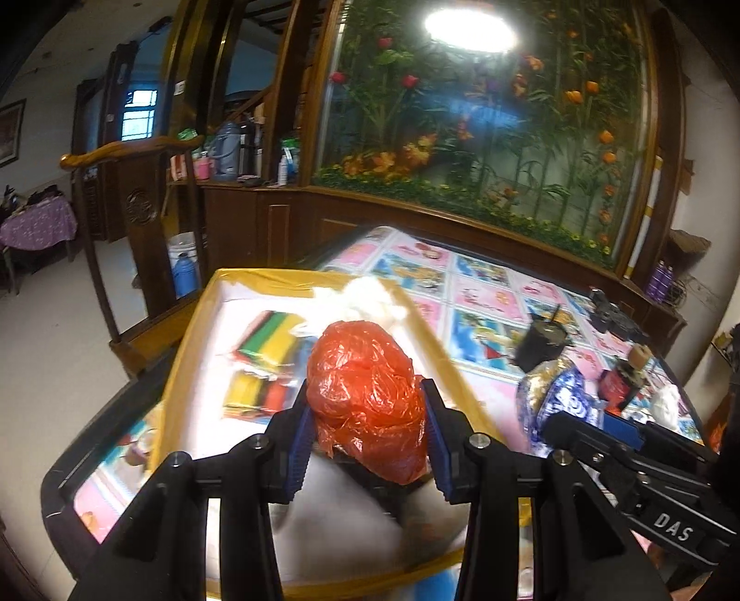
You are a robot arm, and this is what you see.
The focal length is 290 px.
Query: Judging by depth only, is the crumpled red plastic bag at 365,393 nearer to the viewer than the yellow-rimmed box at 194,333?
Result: yes
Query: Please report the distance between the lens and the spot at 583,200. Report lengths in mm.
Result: about 1106 millimeters
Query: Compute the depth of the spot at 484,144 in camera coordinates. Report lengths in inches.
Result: about 44.4 inches
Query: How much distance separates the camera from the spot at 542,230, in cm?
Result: about 122.2 centimeters
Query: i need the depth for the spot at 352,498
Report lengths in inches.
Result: about 6.5 inches
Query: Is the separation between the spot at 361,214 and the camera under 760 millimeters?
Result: no
